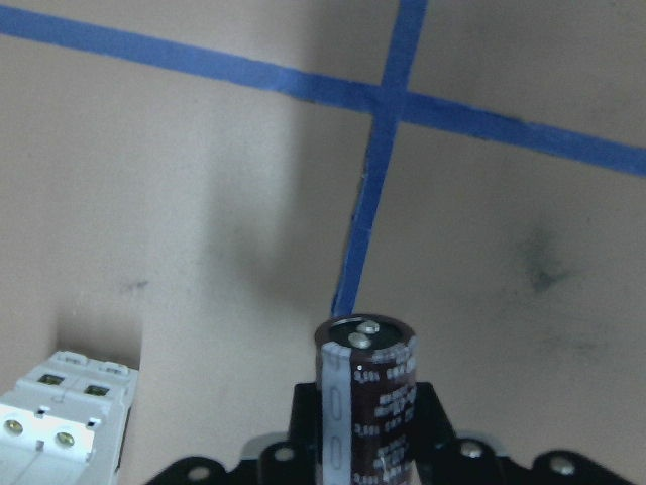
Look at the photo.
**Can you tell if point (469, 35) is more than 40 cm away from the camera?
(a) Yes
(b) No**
(b)

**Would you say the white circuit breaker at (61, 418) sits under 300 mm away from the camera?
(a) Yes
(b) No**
(a)

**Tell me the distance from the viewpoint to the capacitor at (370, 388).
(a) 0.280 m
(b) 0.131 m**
(b)

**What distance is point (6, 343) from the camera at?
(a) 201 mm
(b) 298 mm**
(a)

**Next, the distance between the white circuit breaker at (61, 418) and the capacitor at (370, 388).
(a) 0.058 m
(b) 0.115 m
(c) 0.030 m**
(b)

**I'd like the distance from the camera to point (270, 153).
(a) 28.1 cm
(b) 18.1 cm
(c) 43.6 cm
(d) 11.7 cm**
(b)

